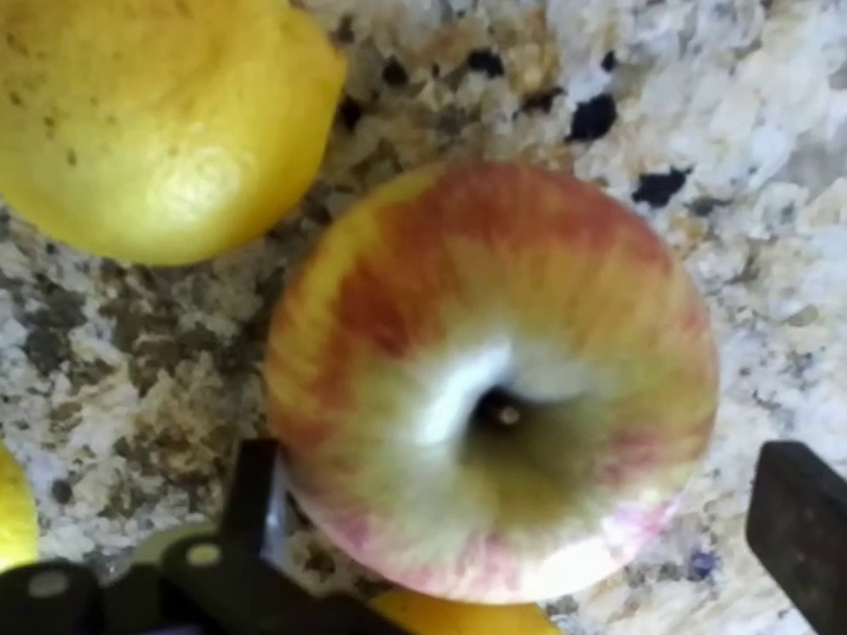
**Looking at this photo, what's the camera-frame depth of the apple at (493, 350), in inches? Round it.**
about 5in

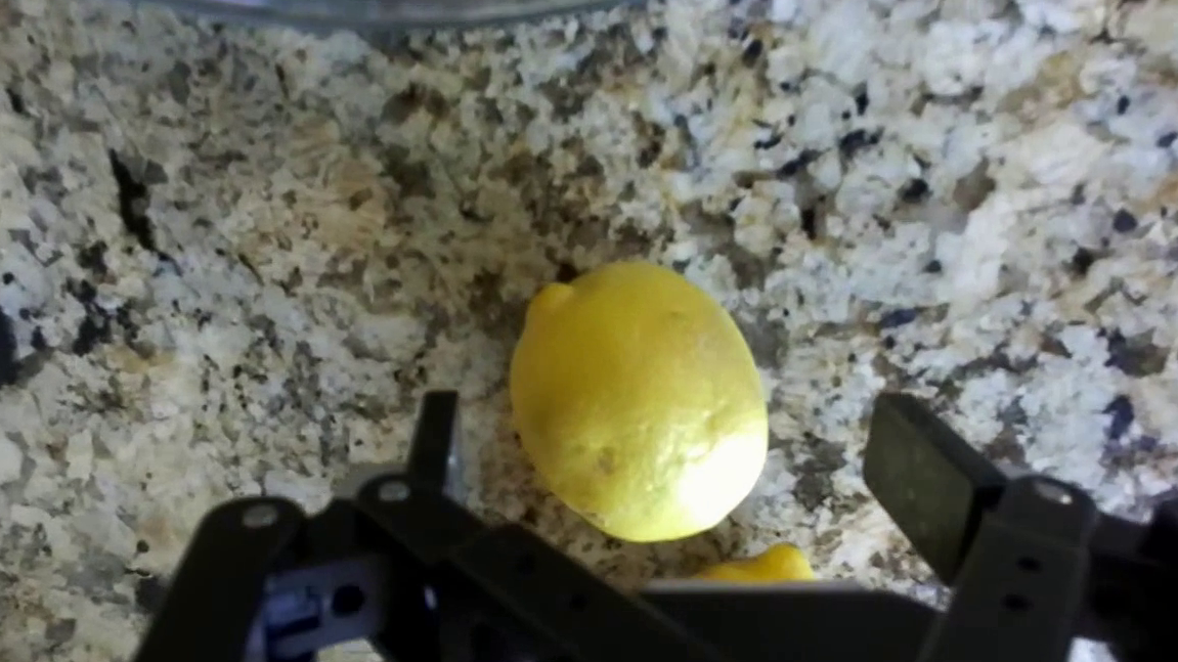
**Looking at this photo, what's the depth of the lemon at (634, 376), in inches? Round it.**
about 6in

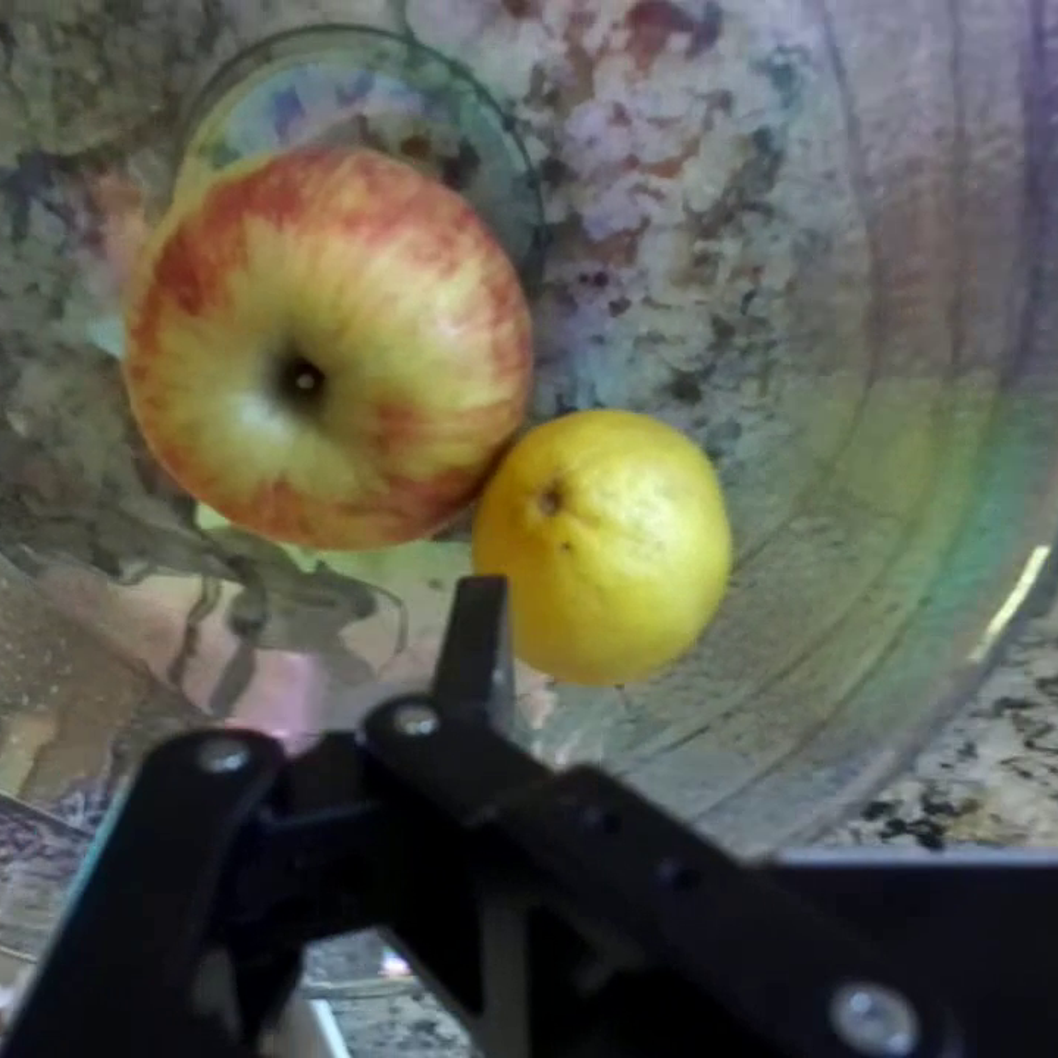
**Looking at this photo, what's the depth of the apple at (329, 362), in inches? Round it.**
about 8in

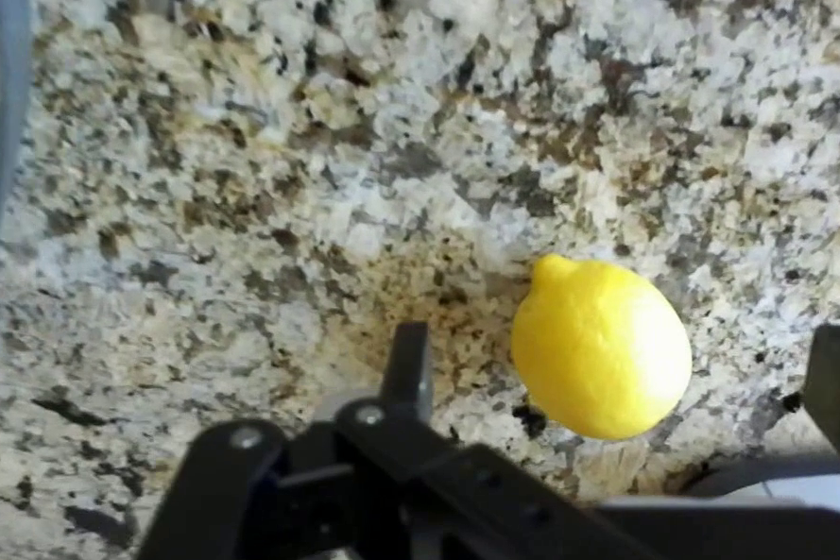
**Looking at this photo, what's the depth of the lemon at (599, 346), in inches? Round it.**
about 9in

